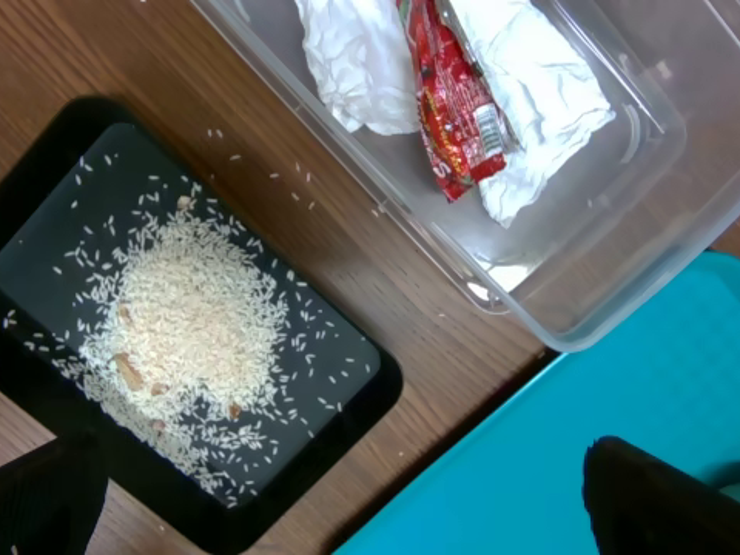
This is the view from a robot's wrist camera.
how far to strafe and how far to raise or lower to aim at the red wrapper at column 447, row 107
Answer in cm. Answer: It needs 6.2 cm right and 3.1 cm up.
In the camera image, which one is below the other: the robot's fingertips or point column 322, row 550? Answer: In the camera image, point column 322, row 550 is below the robot's fingertips.
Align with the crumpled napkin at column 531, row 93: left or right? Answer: Right!
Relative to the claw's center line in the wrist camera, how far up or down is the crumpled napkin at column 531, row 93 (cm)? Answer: Go 3.9 cm up.
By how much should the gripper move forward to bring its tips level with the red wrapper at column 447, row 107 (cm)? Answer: 25.6 cm or so.
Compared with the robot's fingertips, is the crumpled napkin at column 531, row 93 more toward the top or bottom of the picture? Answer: The crumpled napkin at column 531, row 93 is closer to the top edge than the robot's fingertips.
